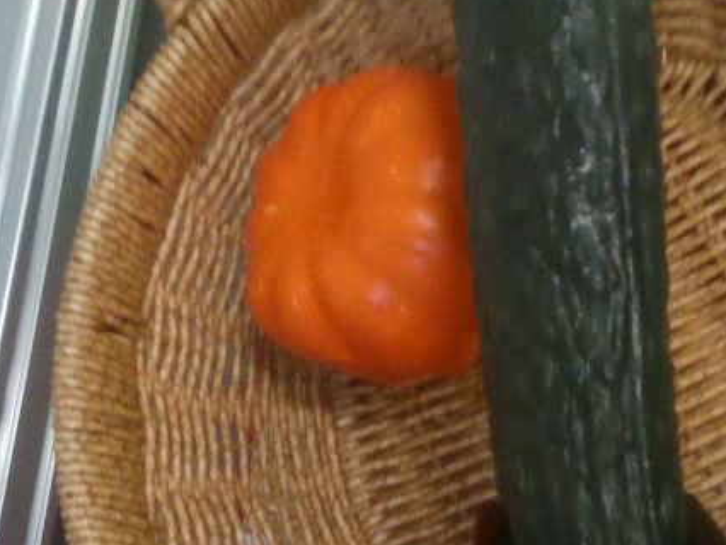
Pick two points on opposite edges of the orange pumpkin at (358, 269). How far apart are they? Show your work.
Actual size ≈ 7.7 cm
Edge pixels: (342, 82), (368, 381)
Size in the image = sqrt((368 - 342)^2 + (381 - 82)^2) = 300 px
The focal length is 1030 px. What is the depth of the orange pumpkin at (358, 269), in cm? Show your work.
Depth = focal length * actual size / size in the image = 1030 * 7.7 / 300 = 26.4 cm
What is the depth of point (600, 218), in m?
0.152
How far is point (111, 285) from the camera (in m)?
0.284
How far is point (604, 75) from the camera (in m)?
0.153
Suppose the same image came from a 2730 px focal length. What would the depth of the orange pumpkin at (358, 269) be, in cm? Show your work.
Depth = focal length * actual size / size in the image = 2730 * 7.7 / 300 = 70.1 cm
